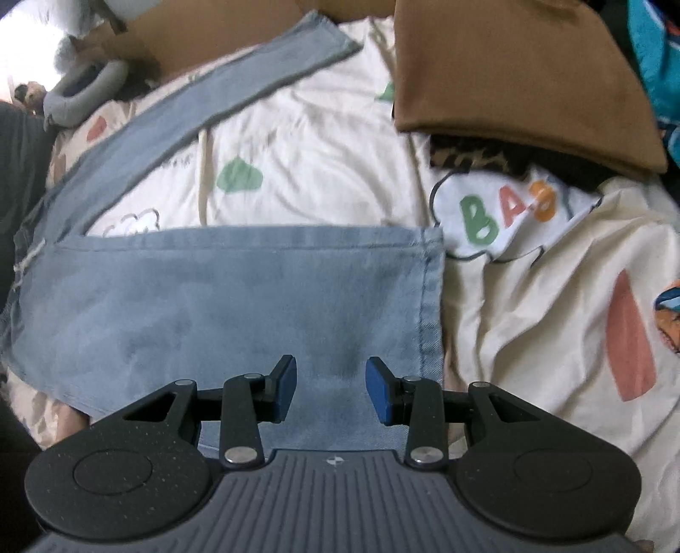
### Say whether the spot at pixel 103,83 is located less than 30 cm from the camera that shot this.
no

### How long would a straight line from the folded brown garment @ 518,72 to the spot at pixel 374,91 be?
17.4 cm

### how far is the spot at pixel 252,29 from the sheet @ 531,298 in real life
69.3 cm

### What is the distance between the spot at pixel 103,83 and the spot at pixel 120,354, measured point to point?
74.4 cm

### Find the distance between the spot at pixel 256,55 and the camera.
45.1 cm

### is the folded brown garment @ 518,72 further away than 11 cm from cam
yes

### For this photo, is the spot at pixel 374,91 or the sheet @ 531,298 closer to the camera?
the sheet @ 531,298

